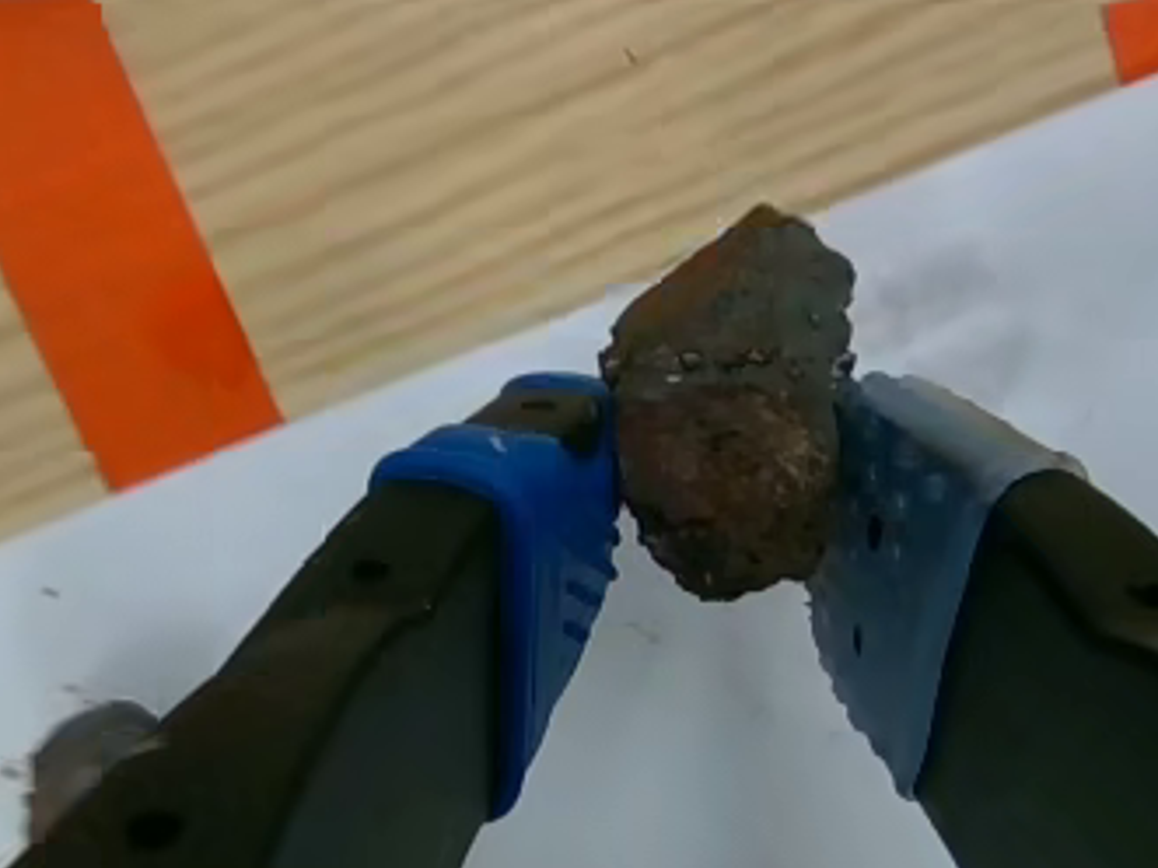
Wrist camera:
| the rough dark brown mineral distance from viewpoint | 13.8 cm |
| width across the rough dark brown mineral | 2.1 cm |
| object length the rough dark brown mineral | 3.9 cm |
